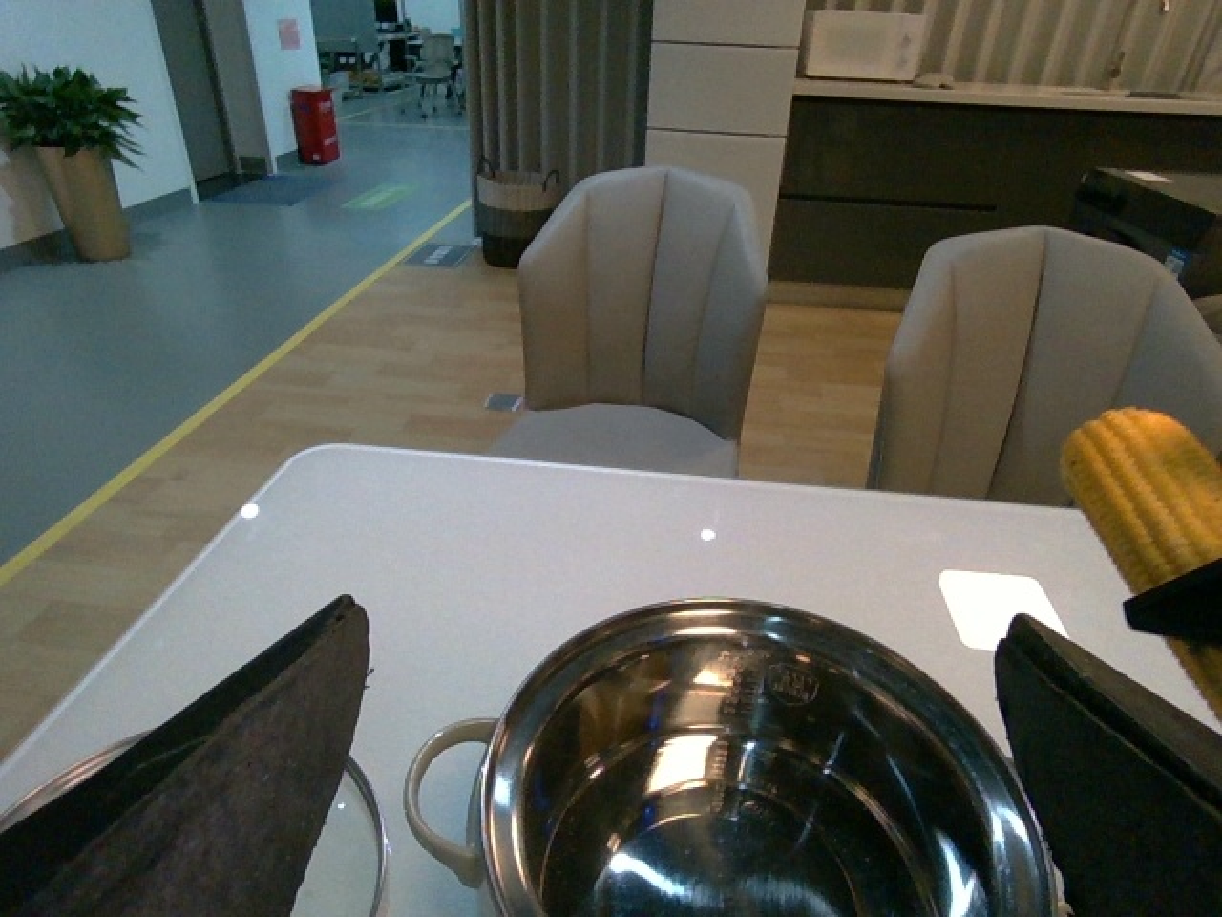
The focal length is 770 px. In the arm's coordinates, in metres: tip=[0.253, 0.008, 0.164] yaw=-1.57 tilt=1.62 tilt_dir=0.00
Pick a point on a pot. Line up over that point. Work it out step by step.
Pot: pixel (766, 633)
Going straight down, the gripper lands: below the image
Offset right in the image ≈ 0.082 m
Offset up in the image ≈ 0.241 m
Image right, in the arm's axes = (cos(yaw), sin(yaw)) = (cos(-1.57), sin(-1.57)) = (0.001, -1.000)
Image up, in the arm's axes = (-sin(yaw), cos(yaw)) = (1.000, 0.001)
Move = offset right * image right + offset up * image up = 0.082 * (0.001, -1.000) + 0.241 * (1.000, 0.001) = (0.241, -0.082) m
Target = tip + move = (0.253, 0.008) + (0.241, -0.082) = (0.494, -0.074) m
Length of the move = sqrt(0.241^2 + (-0.082)^2) = 0.255 m
Lined up to begin with (within 0.02 m)? 0.255 >= 0.02, so no
